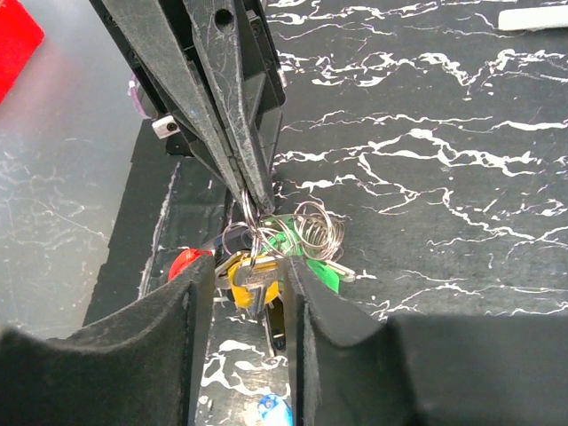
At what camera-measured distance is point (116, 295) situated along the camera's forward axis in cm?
36.2

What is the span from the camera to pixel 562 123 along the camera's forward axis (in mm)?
372

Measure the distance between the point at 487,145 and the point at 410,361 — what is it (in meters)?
0.394

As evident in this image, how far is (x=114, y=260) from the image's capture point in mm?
380

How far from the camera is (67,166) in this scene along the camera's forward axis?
1.485 feet

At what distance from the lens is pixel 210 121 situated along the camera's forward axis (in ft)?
0.516

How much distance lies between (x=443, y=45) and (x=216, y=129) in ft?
1.253

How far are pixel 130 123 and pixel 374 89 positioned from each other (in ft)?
0.963

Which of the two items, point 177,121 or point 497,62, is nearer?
point 177,121

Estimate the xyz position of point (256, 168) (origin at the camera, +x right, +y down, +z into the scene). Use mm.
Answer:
(-12, -18, 156)

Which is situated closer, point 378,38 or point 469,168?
point 469,168

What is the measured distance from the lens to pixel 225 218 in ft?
1.262

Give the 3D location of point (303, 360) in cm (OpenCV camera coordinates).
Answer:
(0.4, 3.0, 7.9)

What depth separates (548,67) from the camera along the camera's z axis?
0.403 metres

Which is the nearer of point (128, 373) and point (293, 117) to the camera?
point (128, 373)

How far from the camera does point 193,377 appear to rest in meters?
0.104

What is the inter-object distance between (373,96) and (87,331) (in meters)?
0.404

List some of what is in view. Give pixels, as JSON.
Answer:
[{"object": "keyring", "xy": [247, 210]}, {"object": "green key", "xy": [324, 272]}, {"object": "yellow key", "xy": [252, 288]}, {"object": "keys", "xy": [272, 266]}, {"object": "red key", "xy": [182, 264]}]
